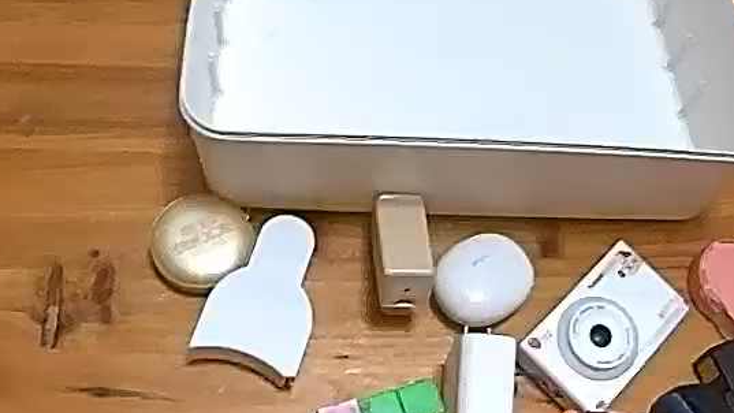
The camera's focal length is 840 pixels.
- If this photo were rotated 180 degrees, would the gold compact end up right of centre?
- yes
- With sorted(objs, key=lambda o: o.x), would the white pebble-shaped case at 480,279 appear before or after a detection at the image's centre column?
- after
